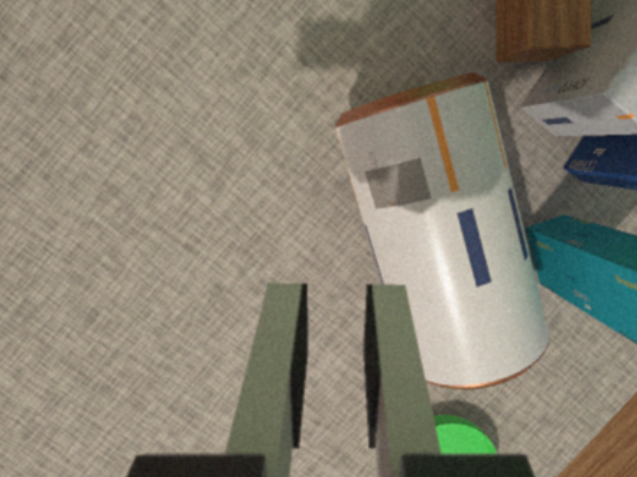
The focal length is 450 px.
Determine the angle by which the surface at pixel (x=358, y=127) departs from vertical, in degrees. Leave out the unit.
39

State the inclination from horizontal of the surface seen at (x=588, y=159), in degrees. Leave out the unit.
90

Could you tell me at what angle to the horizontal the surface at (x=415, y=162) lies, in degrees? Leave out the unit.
19

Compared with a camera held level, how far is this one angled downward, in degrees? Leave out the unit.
78

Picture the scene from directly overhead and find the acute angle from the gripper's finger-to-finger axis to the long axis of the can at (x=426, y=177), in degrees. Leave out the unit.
72

